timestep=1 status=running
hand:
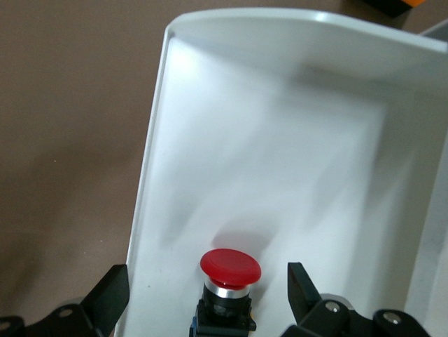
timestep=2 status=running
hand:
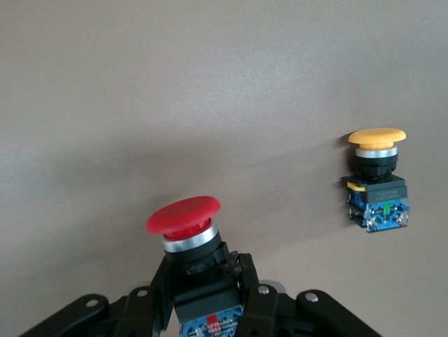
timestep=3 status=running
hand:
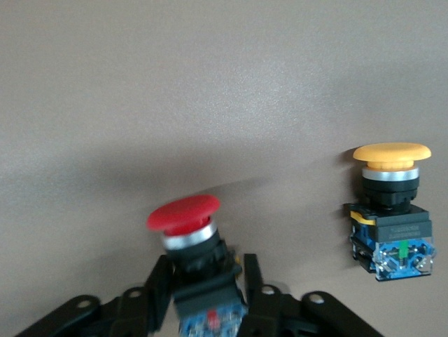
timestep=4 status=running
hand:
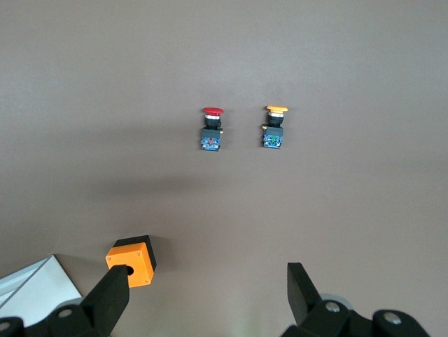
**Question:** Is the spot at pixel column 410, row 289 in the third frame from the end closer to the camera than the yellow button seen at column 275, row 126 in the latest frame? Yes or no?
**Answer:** yes

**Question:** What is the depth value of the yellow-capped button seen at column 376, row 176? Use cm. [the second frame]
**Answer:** 20.1

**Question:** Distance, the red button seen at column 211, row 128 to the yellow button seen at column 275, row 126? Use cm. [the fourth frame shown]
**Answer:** 11.8

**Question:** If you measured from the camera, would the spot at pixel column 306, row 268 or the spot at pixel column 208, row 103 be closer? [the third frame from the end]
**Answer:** spot at pixel column 208, row 103

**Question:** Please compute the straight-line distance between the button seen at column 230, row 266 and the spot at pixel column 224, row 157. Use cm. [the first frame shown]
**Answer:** 7.0

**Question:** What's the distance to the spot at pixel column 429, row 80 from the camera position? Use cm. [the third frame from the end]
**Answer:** 21.8

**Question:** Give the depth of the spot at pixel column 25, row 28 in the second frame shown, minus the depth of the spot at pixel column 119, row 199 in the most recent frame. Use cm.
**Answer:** -36.6

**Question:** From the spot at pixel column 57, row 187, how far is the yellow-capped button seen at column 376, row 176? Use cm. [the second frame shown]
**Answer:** 24.5

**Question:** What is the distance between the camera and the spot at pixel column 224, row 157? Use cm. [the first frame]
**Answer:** 17.9

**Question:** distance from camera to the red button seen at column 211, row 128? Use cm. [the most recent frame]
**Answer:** 49.9

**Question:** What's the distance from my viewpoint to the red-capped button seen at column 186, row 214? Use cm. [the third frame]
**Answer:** 14.0

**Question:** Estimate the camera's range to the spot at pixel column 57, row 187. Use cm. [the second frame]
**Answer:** 21.0

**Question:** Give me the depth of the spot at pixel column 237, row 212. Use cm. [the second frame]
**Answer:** 22.5

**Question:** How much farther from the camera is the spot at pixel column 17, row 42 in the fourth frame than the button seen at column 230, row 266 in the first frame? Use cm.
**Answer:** 30.3

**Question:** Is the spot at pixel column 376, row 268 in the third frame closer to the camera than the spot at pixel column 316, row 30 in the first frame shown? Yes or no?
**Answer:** no

